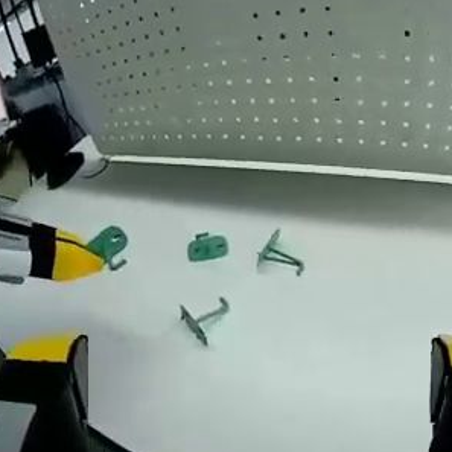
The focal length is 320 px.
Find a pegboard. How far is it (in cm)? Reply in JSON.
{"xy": [344, 6], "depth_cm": 26.7}
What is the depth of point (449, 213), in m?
0.310
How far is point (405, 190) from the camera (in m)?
0.353
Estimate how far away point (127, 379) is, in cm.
23.7
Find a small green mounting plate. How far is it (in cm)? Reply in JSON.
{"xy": [209, 245], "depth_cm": 34.0}
